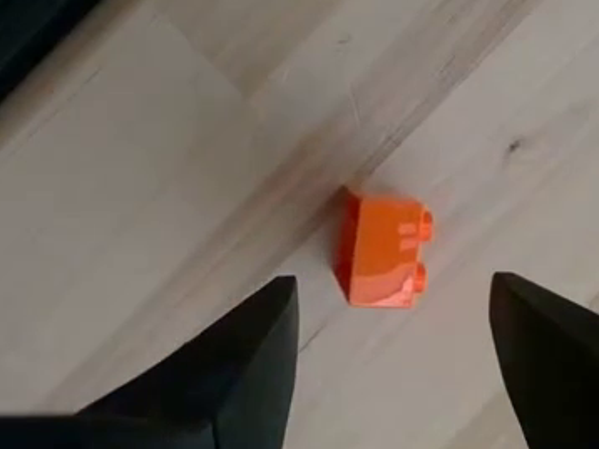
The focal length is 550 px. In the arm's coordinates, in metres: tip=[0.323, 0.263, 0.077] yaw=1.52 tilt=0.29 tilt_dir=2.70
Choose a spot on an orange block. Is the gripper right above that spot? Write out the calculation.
Orange block: at (387, 230)
Where the gripper would land: (357, 255)
Offset right in the picture ≈ 0.009 m
Offset up in the picture ≈ 0.007 m
Picture right, in the arm's axes = (cos(yaw), sin(yaw)) = (cos(1.52), sin(1.52)) = (0.051, 0.999)
Picture up, in the arm's axes = (-sin(yaw), cos(yaw)) = (-0.999, 0.051)
Move = offset right × picture right + offset up × picture up = 0.009 × (0.051, 0.999) + 0.007 × (-0.999, 0.051) = (-0.007, 0.009) m
Goal = tip + move = (0.323, 0.263) + (-0.007, 0.009) = (0.316, 0.272) m
Distance to move = √((-0.007)² + 0.009²) = 0.011 m
Lined up (within 0.02 m)? 0.011 < 0.02, so yes
